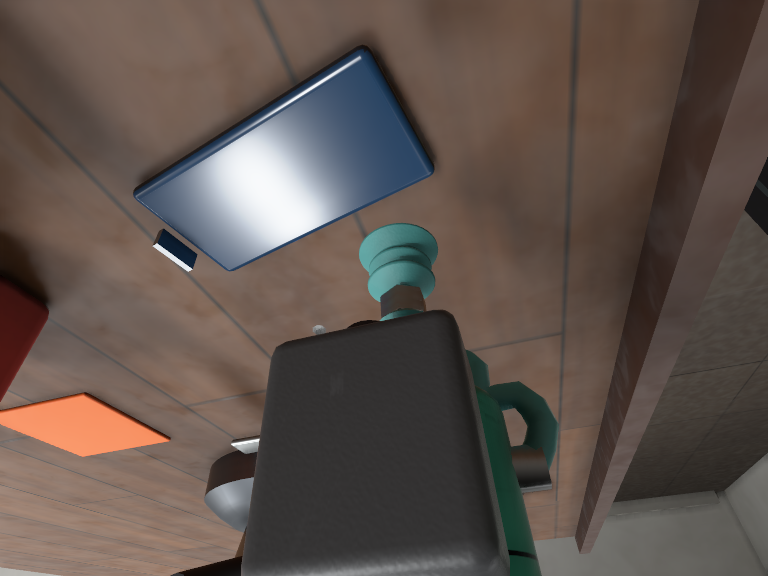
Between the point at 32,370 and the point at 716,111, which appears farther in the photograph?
the point at 32,370

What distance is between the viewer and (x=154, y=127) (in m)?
0.17

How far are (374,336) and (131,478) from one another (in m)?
0.54

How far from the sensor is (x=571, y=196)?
0.671 ft

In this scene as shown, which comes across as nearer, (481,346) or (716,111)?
(716,111)

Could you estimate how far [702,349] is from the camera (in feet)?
6.28

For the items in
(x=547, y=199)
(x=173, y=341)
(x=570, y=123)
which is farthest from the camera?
(x=173, y=341)

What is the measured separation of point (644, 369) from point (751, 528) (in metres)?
4.78

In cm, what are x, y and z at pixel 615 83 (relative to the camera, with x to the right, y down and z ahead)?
(8.9, -7.8, 16.4)

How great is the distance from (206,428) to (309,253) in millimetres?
249

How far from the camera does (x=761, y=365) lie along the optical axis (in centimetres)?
205.9

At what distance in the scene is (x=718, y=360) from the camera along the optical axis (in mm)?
2000

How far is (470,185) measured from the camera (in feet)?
0.65

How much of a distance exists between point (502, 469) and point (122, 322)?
25.9 centimetres

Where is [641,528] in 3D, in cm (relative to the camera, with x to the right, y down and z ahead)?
(233.8, 218.4, 388.3)

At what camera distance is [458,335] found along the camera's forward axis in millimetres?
65

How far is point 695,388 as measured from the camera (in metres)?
2.22

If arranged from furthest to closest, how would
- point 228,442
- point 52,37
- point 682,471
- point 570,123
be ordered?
point 682,471 > point 228,442 > point 570,123 > point 52,37

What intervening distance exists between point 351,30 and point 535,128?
0.272 feet

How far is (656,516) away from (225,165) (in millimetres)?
5000

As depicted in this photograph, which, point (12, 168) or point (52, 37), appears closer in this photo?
point (52, 37)

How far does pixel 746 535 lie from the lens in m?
3.65

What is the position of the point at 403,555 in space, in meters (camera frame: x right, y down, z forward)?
(0.002, 0.030, 0.047)
